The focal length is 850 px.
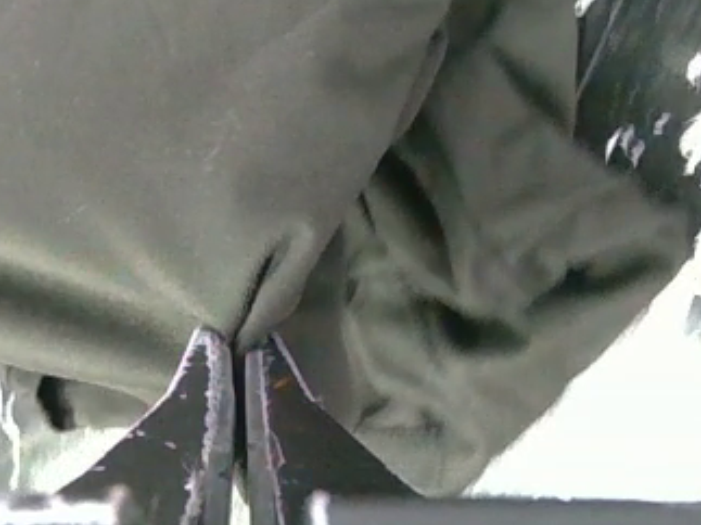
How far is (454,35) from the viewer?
228 millimetres

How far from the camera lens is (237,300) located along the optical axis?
0.140 meters

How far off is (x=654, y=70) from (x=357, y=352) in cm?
10.7

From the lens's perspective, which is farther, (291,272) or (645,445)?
(645,445)

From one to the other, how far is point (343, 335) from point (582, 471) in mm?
76

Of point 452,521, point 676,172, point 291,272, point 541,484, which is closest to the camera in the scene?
point 452,521

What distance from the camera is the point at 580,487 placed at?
247 millimetres

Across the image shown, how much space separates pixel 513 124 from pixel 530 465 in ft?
0.320

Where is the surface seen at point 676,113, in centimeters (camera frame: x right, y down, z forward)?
(8.1, -3.7, 22.1)

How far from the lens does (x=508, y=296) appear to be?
23.2 cm

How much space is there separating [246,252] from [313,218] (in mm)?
13

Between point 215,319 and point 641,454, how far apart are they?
0.143m

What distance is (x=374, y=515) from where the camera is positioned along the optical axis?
3.5 cm

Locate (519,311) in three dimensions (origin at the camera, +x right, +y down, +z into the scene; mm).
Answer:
(44, 13, 233)

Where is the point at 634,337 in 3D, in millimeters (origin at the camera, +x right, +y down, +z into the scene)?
(74, 20, 234)

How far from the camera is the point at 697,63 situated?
217 millimetres

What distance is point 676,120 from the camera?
221 millimetres

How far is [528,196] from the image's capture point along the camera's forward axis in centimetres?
22.9

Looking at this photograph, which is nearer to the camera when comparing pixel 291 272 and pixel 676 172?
pixel 291 272

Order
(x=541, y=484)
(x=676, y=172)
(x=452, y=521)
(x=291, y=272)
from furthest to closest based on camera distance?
(x=541, y=484)
(x=676, y=172)
(x=291, y=272)
(x=452, y=521)

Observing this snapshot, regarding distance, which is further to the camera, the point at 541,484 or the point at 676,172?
the point at 541,484

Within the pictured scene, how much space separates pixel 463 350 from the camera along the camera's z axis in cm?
23.8

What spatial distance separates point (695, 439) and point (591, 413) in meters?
0.026
